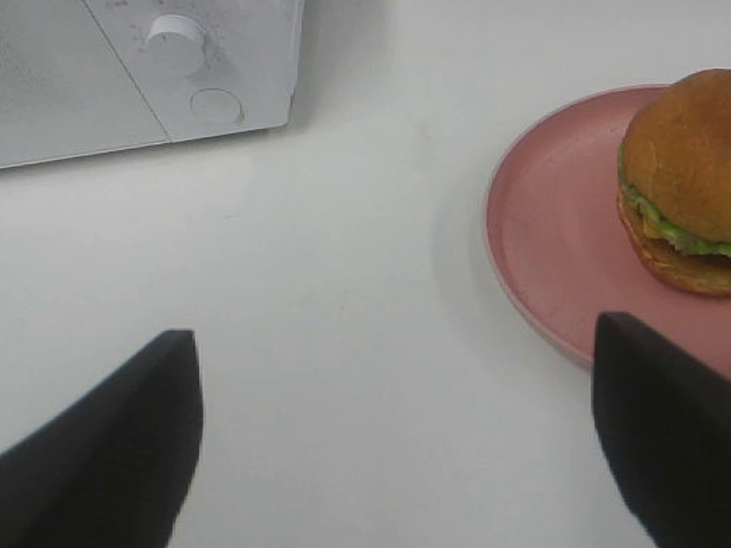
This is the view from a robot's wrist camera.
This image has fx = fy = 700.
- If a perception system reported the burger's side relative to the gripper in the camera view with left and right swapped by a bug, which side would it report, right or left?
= left
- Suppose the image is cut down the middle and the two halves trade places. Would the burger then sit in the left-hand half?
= yes
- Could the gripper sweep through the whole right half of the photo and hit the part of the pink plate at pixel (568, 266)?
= yes
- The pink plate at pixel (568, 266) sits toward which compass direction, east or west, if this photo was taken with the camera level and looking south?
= west
